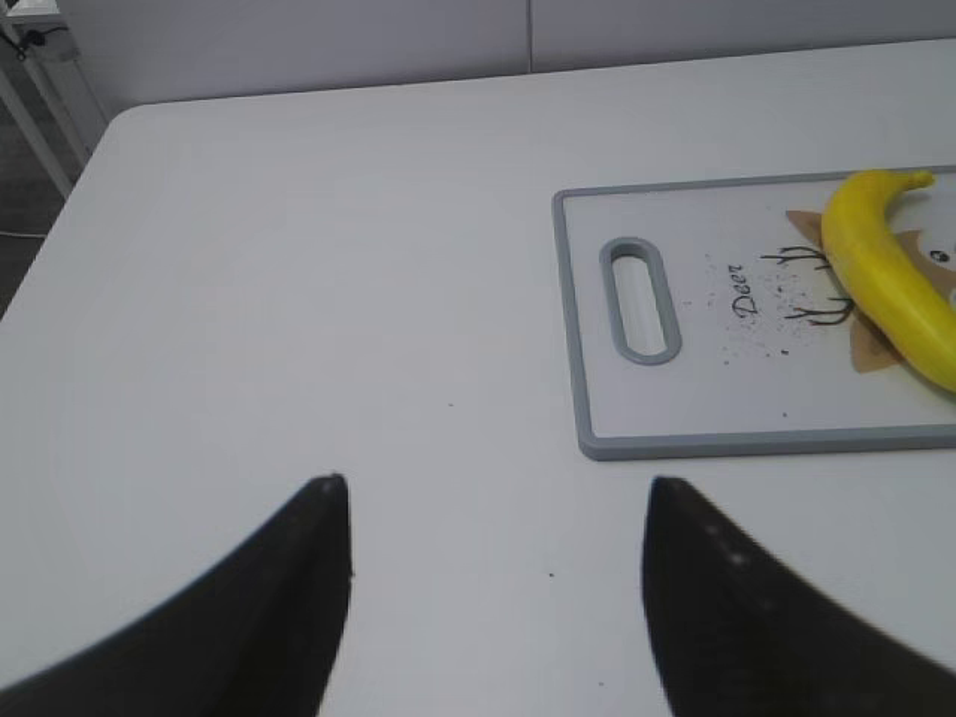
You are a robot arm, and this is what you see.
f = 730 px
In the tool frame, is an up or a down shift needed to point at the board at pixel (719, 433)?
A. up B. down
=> B
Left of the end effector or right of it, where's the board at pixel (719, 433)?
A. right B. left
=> A
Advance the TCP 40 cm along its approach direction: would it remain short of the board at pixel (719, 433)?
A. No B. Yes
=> A
